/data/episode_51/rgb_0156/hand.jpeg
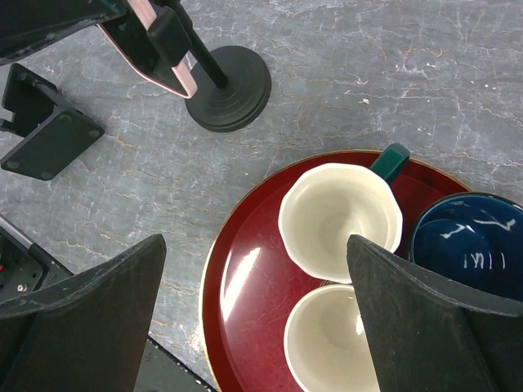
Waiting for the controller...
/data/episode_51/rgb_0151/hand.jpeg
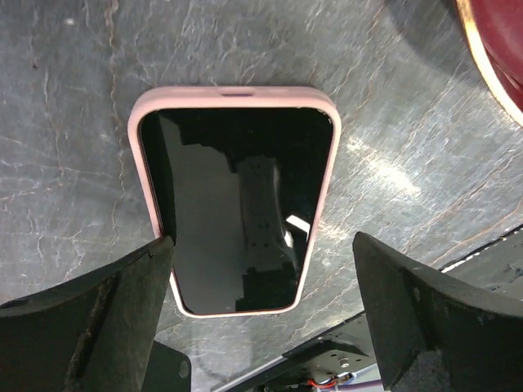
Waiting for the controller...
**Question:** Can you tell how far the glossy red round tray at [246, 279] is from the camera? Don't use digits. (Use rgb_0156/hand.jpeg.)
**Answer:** thirty-four centimetres

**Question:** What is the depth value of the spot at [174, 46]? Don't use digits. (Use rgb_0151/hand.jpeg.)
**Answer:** ten centimetres

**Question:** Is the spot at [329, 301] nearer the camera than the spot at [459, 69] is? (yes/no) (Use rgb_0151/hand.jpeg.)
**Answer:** no

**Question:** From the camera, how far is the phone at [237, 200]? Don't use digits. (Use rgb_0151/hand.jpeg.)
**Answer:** fourteen centimetres

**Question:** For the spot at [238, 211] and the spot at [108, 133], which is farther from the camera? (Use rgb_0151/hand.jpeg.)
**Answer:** the spot at [238, 211]

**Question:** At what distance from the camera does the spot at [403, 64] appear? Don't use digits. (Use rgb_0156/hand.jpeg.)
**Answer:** thirty-five centimetres

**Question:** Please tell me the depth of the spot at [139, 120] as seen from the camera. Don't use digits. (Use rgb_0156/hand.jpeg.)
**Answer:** forty-three centimetres

